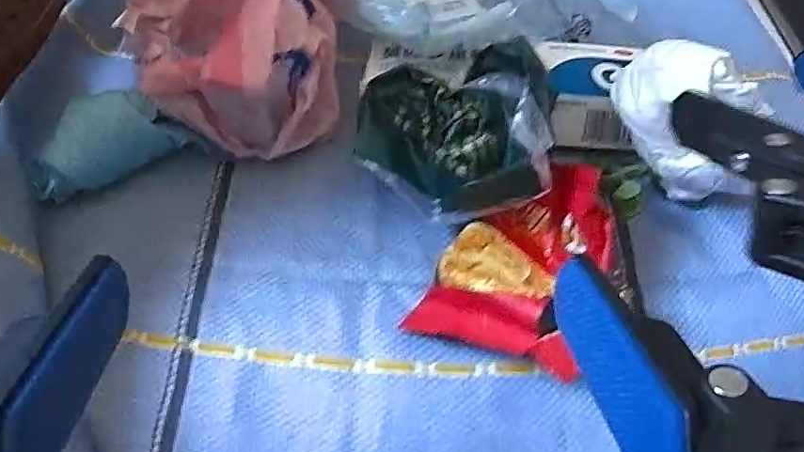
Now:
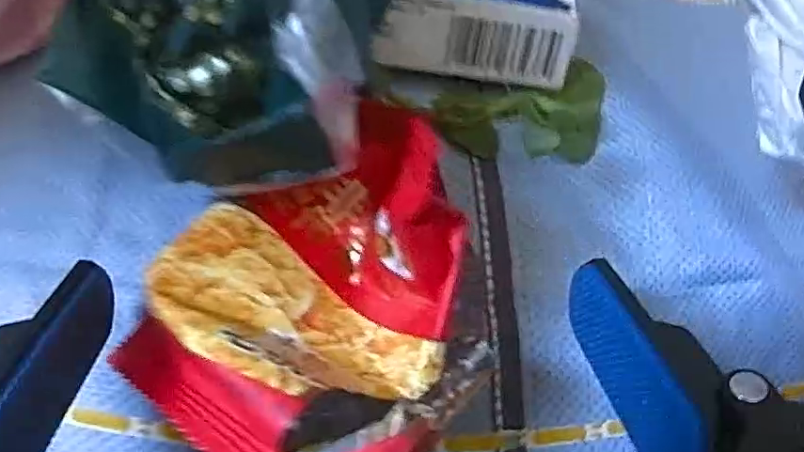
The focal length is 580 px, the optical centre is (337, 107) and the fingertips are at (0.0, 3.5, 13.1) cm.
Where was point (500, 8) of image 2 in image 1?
[614, 103]
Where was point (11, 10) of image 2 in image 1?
[306, 116]
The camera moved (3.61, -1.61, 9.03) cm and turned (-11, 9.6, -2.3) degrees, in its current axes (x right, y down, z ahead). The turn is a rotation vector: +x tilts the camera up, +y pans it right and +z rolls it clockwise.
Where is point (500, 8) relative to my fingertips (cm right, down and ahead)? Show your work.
Match in image 1: (614, 103)
Lens distortion: too large to triangulate
Depth ≈ 14.9 cm
Right of the camera ≈ 4.4 cm
Down from the camera ≈ -2.6 cm
From the fingertips = (right, down, depth) − fingertips = (4.4, -2.6, 14.9) − (0.0, 3.5, 13.1) = (4.4, -6.1, 1.8) cm
Is that point where the fingertips would close? no
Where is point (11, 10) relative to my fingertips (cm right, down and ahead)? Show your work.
Match in image 1: (306, 116)
Lens distortion: too large to triangulate
Depth ≈ 13.6 cm
Right of the camera ≈ -8.7 cm
Down from the camera ≈ -2.6 cm
From the fingertips = (right, down, depth) − fingertips = (-8.7, -2.6, 13.6) − (0.0, 3.5, 13.1) = (-8.7, -6.1, 0.5) cm
Is that point where the fingertips would close? no
